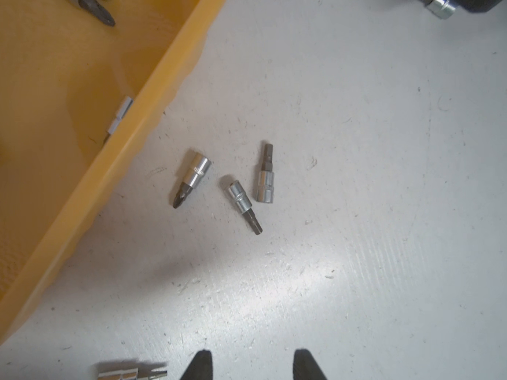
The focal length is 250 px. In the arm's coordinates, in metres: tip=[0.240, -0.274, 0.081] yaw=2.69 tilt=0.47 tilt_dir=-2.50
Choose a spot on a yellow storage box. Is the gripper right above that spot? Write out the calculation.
Yellow storage box: at (134, 133)
Where the gripper would land: (209, 288)
Gap right in the image: about -0.033 m
Gap up in the image: about 0.075 m
Image right, in the arm's axes = (cos(yaw), sin(yaw)) = (cos(2.69), sin(2.69)) = (-0.900, 0.436)
Image up, in the arm's axes = (-sin(yaw), cos(yaw)) = (-0.436, -0.900)
Move = gap right * image right + gap up * image up = -0.033 * (-0.900, 0.436) + 0.075 * (-0.436, -0.900) = (-0.003, -0.082) m
Target = tip + move = (0.240, -0.274) + (-0.003, -0.082) = (0.237, -0.356) m
Distance to move = sqrt((-0.003)^2 + (-0.082)^2) = 0.082 m
Lined up (within 0.02 m)? 0.082 >= 0.02, so no
